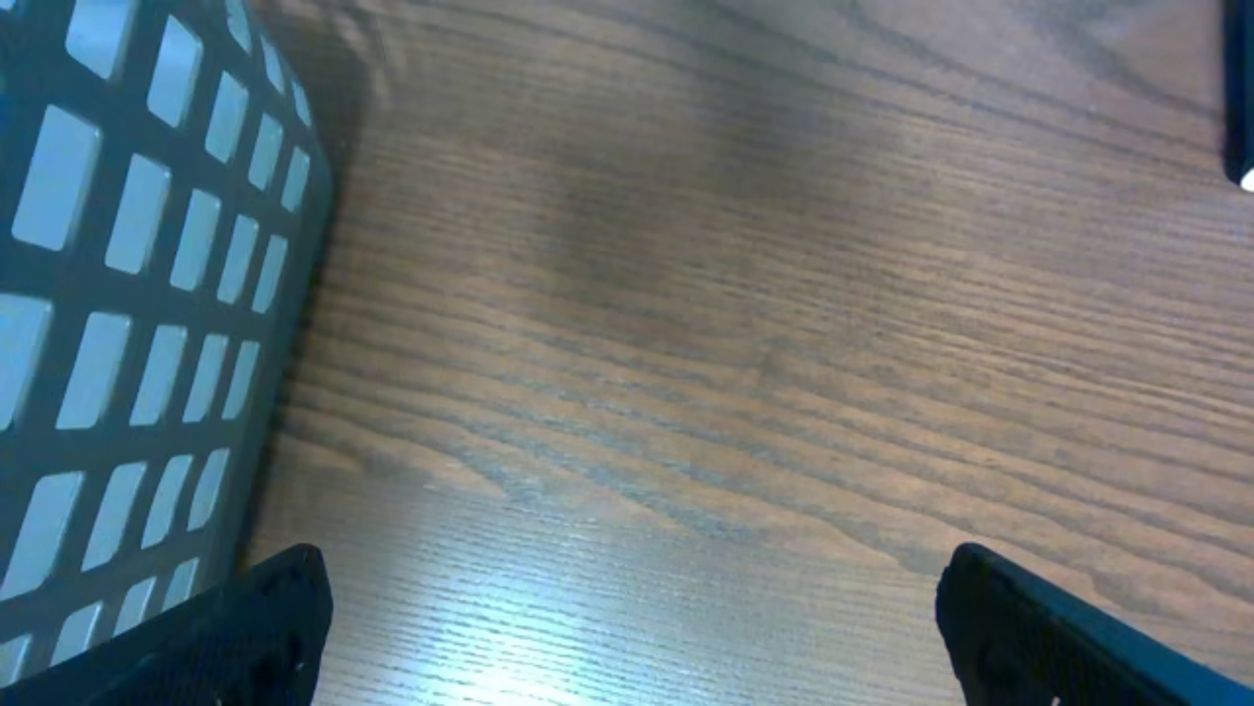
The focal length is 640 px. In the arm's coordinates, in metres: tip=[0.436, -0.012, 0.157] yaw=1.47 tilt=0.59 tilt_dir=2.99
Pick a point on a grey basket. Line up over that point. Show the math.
Grey basket: pixel (167, 175)
Going straight down, the gripper lands at: (615, 492)
Offset right in the image ≈ -0.109 m
Offset up in the image ≈ 0.081 m
Image right, in the arm's axes = (cos(yaw), sin(yaw)) = (cos(1.47), sin(1.47)) = (0.101, 0.995)
Image up, in the arm's axes = (-sin(yaw), cos(yaw)) = (-0.995, 0.101)
Move = offset right · image right + offset up · image up = -0.109 · (0.101, 0.995) + 0.081 · (-0.995, 0.101) = (-0.092, -0.100) m
Target = tip + move = (0.436, -0.012) + (-0.092, -0.100) = (0.344, -0.112) m
Distance to move = √((-0.092)² + (-0.100)²) = 0.136 m
Lined up before moving (within 0.02 m)? 0.136 ≥ 0.02, so no
